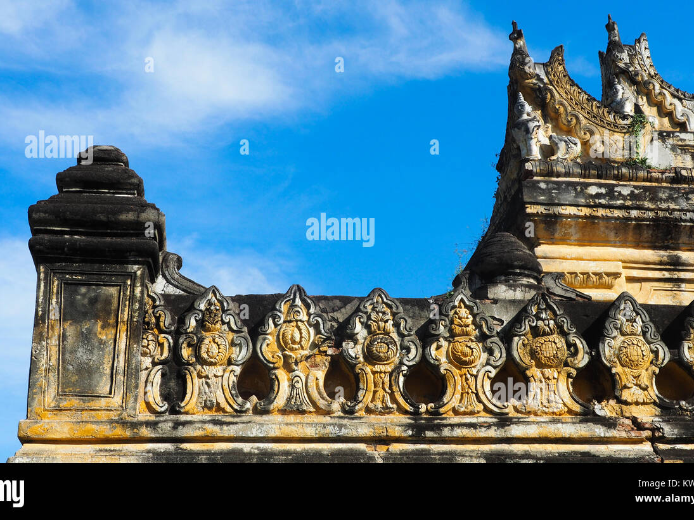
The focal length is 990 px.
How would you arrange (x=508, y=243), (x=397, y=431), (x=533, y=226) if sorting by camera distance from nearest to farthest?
(x=397, y=431) → (x=508, y=243) → (x=533, y=226)

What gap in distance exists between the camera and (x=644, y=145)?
11195mm

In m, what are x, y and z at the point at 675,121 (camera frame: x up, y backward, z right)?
(1.63, -11.67, 3.87)

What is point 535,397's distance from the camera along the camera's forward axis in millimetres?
6630

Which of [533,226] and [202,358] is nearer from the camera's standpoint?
[202,358]

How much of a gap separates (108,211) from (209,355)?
1.18m

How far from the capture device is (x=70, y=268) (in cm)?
652

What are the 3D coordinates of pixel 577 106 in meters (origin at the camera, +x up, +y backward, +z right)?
(1.76, -11.30, 2.62)

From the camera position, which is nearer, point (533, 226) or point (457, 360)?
point (457, 360)

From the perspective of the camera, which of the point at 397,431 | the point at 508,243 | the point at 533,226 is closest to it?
the point at 397,431

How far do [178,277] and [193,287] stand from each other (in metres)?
0.13

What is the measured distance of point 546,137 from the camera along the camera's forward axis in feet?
36.7

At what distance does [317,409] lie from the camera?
21.1 feet

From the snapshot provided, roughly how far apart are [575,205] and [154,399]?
5463 mm

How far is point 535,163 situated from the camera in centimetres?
1058

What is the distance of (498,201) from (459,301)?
210 inches

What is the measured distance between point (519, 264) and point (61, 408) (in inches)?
145

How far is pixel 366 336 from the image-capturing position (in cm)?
665

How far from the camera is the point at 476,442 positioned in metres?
6.43

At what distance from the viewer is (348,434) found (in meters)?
6.33

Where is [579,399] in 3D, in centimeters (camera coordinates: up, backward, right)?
(-95, -676, 159)

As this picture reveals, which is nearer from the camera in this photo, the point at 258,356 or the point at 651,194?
the point at 258,356

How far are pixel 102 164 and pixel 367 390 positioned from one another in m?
2.47
